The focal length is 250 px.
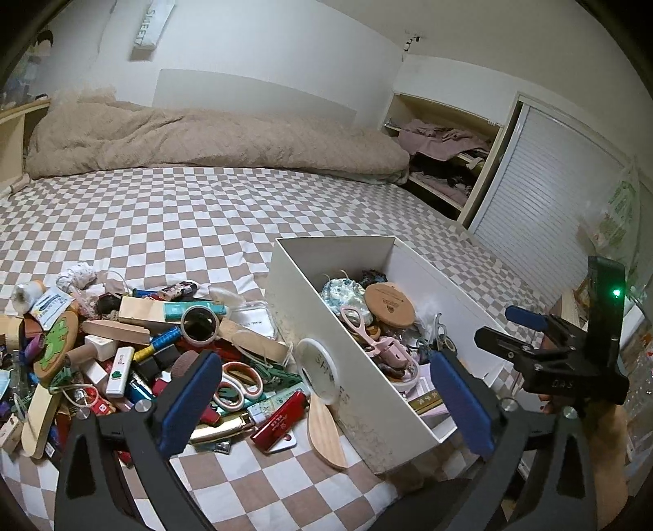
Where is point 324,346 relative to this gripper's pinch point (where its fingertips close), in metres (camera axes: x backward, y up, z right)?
(-0.129, -0.035, 0.000)

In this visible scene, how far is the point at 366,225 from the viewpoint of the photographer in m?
0.791

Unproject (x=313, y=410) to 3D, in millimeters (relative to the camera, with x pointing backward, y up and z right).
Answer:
(-256, -146, -12)

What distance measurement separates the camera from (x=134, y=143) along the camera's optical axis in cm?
62.2

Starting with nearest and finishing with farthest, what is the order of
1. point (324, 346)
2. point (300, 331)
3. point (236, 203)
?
point (324, 346) < point (300, 331) < point (236, 203)

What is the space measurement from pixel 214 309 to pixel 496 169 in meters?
1.344

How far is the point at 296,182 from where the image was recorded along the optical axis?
3.061ft

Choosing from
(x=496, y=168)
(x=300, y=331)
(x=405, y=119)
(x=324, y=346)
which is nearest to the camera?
(x=324, y=346)

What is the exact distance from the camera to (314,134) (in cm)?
101.8

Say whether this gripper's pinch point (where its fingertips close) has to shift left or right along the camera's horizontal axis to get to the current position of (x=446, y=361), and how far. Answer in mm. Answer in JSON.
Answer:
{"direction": "right", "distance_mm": 53}

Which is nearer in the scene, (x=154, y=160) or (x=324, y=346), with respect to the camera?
(x=324, y=346)

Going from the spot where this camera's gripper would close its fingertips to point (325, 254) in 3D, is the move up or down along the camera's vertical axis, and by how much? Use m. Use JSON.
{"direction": "up", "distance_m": 0.077}

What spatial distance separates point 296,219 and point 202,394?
2.055 ft

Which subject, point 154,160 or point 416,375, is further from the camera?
point 154,160

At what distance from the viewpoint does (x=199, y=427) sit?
0.650ft

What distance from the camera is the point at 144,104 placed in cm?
70.6

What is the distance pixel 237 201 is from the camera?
65.8 centimetres

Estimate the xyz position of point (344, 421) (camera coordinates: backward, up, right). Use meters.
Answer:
(-0.247, -0.156, 0.023)

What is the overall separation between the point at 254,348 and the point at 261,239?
323 millimetres

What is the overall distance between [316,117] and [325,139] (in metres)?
0.278

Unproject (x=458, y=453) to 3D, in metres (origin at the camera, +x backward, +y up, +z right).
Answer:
(-0.253, -0.242, 0.189)

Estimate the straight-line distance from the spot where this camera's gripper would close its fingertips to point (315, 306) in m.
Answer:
0.135

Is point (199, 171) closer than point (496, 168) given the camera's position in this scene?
Yes

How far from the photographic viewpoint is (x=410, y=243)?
78.9 cm

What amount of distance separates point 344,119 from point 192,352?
153.6cm

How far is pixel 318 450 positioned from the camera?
21.9cm

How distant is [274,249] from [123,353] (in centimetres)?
24.0
